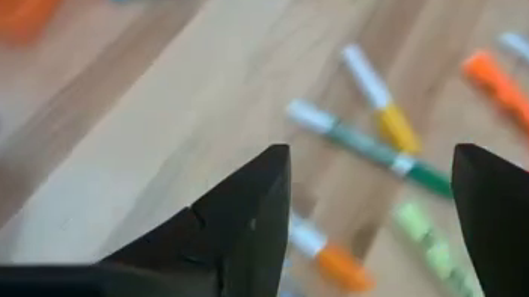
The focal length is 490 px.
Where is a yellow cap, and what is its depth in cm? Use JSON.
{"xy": [394, 124], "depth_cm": 33.0}
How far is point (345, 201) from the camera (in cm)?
30.7
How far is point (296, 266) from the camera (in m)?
0.281
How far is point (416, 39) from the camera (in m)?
0.377
